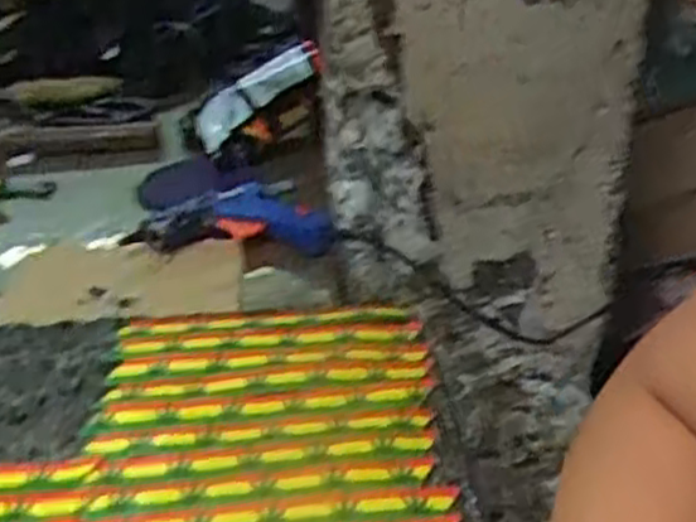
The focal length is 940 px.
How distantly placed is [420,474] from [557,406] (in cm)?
34.3

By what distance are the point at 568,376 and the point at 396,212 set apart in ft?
0.66

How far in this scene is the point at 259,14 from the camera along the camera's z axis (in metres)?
1.18

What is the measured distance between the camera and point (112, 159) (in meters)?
0.85

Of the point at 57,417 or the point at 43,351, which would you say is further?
the point at 43,351

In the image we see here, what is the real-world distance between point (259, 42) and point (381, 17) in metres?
0.64

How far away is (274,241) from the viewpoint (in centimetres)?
66.7

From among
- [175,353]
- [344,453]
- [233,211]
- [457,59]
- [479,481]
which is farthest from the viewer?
[479,481]

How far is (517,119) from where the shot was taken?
25.28 inches

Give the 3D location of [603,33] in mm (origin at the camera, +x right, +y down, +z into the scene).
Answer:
(169, -151, 617)

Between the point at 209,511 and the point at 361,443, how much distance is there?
0.08 metres

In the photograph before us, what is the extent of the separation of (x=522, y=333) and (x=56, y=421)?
0.37 meters

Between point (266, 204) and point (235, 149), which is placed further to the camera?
point (235, 149)

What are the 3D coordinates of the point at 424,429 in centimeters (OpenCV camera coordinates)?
(3.9, 8.7, 48.4)

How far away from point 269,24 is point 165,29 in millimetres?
255

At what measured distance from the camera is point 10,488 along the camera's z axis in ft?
1.47

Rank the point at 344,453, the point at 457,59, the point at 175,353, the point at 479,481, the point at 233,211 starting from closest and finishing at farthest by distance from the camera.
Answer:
the point at 344,453
the point at 175,353
the point at 457,59
the point at 233,211
the point at 479,481

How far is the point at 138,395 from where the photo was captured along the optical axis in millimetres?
507

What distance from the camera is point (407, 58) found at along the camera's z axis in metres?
0.62

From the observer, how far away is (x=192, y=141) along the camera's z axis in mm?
822

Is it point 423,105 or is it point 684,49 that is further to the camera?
point 684,49

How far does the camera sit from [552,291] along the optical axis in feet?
2.32

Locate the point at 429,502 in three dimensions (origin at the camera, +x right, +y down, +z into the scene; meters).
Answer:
(0.038, 0.112, 0.439)
